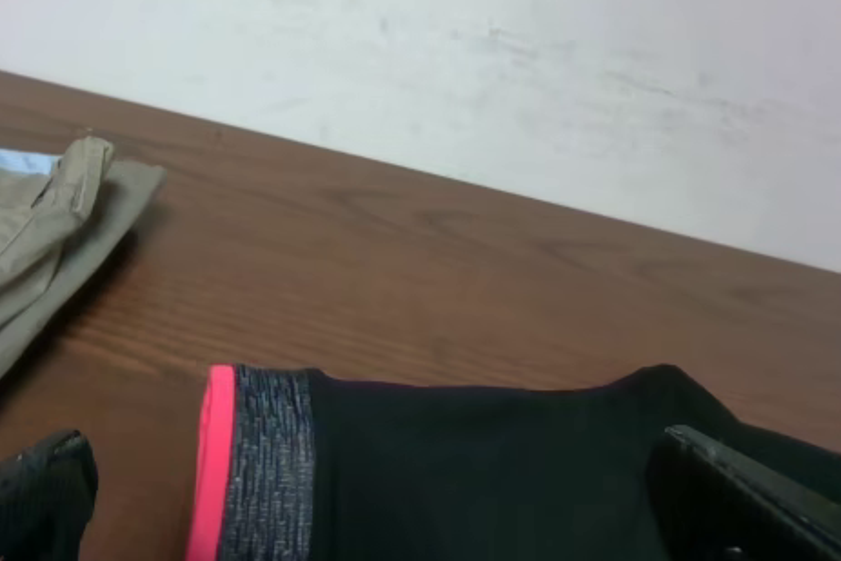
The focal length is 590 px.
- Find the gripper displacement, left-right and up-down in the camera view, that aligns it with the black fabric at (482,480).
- right by 5.4 centimetres, then down by 16.1 centimetres
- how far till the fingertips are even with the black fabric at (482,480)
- approx. 14.5 centimetres
